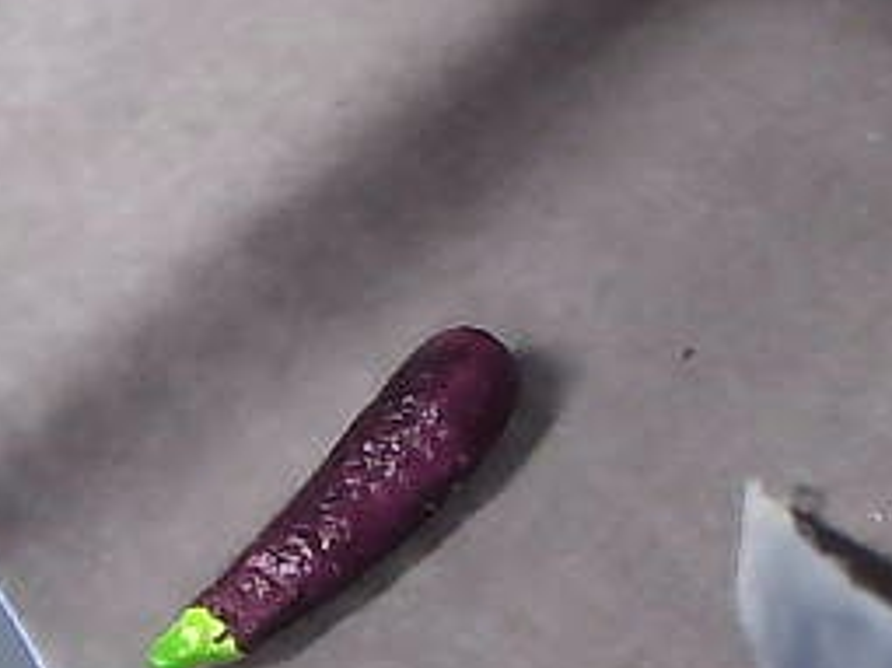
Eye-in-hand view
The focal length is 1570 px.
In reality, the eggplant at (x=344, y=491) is 3.7 centimeters wide.
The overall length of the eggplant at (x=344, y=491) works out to 15.2 centimeters.
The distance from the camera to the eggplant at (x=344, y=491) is 55.5 centimeters.
